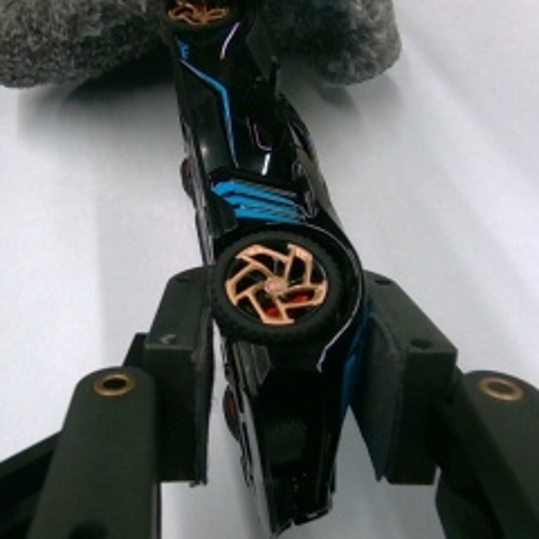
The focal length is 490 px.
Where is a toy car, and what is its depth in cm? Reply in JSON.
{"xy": [286, 286], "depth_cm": 8.1}
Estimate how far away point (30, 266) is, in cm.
17.1
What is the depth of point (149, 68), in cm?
23.3
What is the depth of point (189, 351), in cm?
7.1
